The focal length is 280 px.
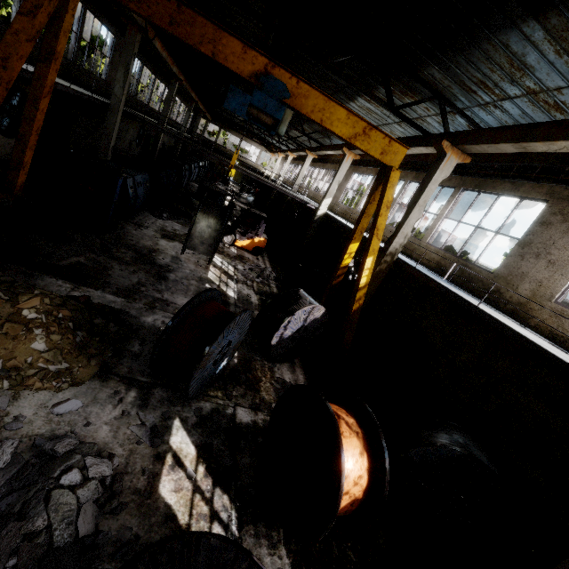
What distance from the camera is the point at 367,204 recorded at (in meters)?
9.57

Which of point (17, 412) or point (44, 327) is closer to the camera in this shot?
point (17, 412)

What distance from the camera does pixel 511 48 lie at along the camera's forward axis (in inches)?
266

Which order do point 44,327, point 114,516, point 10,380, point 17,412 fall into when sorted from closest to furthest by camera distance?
point 114,516 < point 17,412 < point 10,380 < point 44,327

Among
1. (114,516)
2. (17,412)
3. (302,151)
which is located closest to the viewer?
(114,516)

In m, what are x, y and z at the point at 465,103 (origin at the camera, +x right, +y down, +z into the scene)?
(6.25, -6.25, 9.82)

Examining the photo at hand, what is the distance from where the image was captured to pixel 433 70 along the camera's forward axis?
903cm

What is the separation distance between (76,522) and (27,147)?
30.6ft

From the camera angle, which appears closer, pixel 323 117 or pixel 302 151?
pixel 323 117

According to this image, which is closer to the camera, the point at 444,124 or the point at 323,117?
the point at 323,117

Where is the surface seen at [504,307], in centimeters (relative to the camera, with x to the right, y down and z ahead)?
(679, 70, 878)

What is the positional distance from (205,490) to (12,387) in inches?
135

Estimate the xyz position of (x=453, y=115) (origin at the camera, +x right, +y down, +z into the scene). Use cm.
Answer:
(651, -651, 1093)

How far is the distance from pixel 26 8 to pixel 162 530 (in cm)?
981

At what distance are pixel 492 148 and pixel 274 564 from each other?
1028 cm

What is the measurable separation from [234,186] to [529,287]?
46501 millimetres

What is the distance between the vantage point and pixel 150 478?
166 inches

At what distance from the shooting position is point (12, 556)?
9.37ft

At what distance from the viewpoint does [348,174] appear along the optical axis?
944 inches

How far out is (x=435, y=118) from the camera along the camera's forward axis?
471 inches

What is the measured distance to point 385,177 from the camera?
877 centimetres

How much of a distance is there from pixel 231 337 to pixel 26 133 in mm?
8100

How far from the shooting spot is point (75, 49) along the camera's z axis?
14.5 meters
